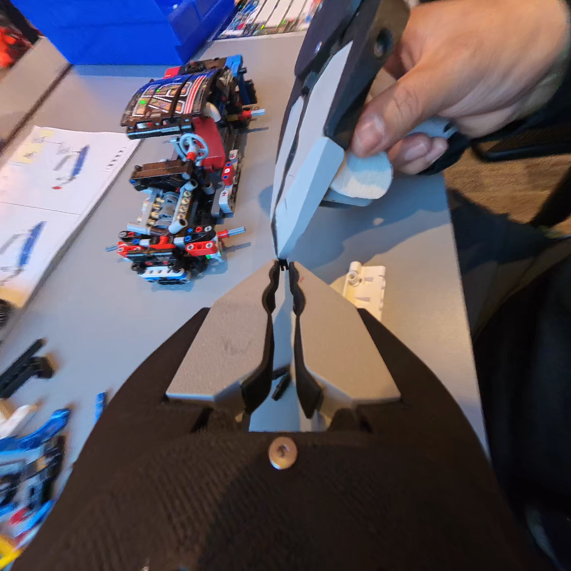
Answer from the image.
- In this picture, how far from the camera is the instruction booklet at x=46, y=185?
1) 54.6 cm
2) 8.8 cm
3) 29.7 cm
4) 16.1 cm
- 3)
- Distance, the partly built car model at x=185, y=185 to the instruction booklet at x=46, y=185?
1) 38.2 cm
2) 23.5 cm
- 2)
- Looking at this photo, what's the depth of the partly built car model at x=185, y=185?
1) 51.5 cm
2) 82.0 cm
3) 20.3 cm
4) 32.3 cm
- 3)
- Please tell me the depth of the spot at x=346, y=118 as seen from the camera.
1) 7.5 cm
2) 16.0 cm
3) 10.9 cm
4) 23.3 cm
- 3)
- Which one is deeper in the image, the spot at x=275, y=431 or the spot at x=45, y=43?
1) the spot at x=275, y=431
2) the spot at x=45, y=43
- 2)
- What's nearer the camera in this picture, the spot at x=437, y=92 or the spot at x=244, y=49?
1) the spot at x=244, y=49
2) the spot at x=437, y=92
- 2)
